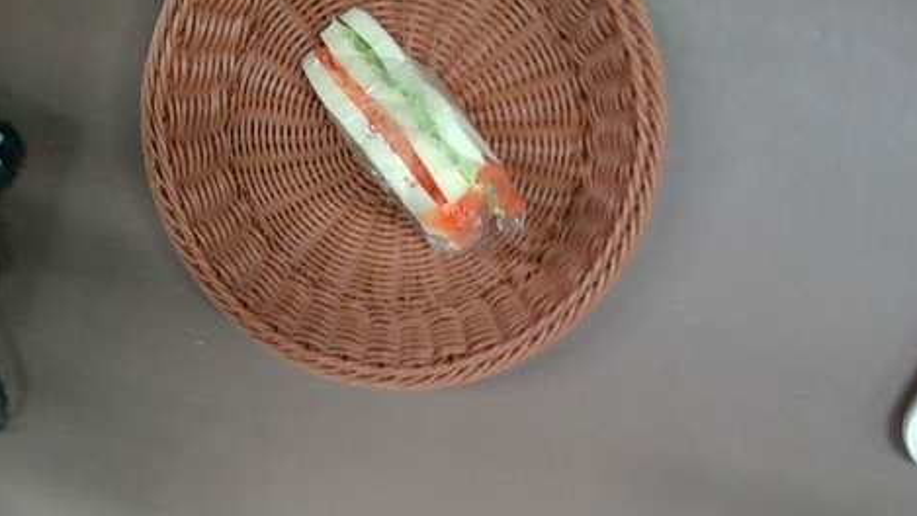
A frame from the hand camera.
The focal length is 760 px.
**Question:** Would the left arm have the shorter reach to the basket at (247, 227), if arms stood at the photo's left and right edges?
A: no B: yes
**Answer:** B

**Question:** Which way should a virtual pan shift the view, right or left, so that the basket at (247, 227) drifts toward the centre?
A: right B: left
**Answer:** B

